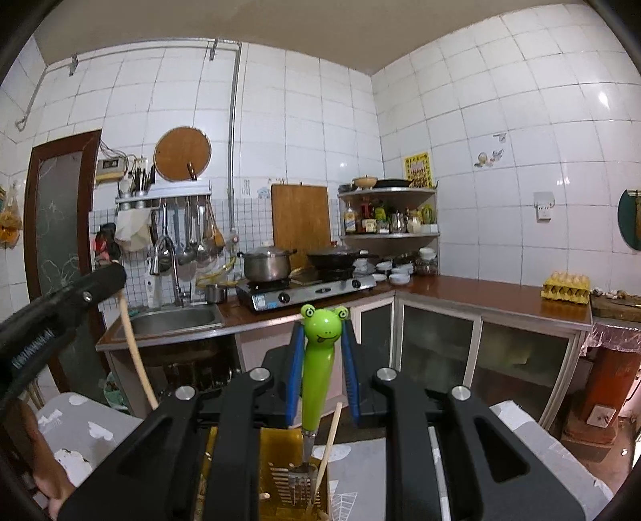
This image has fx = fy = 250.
**What's the camera depth reading for the gas stove?**
The depth is 1.166 m.

**Is point (454,363) less than 2 m out from the lens? Return a boolean.**
True

**Is there a yellow basket in view? Return a boolean.**
True

**what is distance of point (249,71) to the camera**
I'd say 1.378 m.

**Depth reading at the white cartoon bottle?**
I can't tell, because I don't see any white cartoon bottle.

